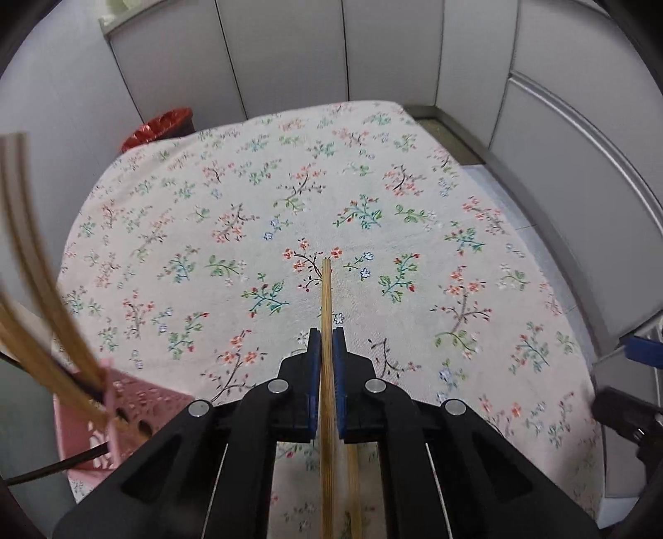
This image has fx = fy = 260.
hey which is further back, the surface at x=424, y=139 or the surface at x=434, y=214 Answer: The surface at x=424, y=139
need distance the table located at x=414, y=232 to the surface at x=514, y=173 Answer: 68.4 centimeters
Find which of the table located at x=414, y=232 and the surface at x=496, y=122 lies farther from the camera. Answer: The surface at x=496, y=122
